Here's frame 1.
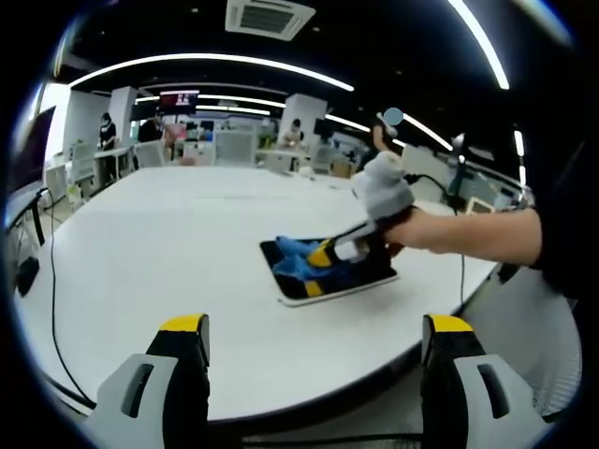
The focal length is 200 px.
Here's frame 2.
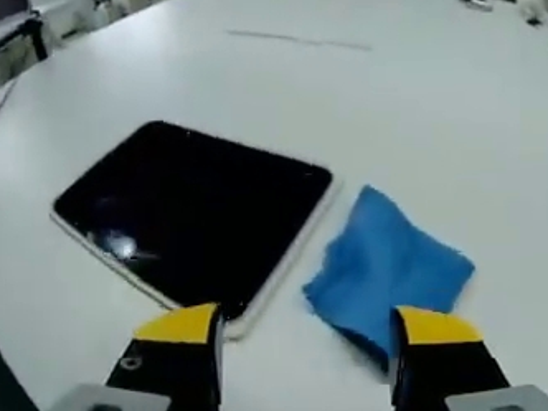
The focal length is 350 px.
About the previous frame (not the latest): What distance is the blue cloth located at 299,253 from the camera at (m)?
It's about 0.32 meters away.
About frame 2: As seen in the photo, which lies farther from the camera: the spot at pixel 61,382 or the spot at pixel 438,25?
The more distant is the spot at pixel 438,25.
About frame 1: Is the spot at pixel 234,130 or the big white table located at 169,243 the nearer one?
Closer: the big white table located at 169,243
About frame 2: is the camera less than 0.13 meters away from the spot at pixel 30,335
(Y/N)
N
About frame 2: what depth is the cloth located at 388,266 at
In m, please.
Maybe 0.20 meters.
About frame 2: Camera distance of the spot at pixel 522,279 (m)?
Somewhere near 0.19 meters.
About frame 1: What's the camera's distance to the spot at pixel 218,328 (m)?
Somewhere near 0.19 meters.
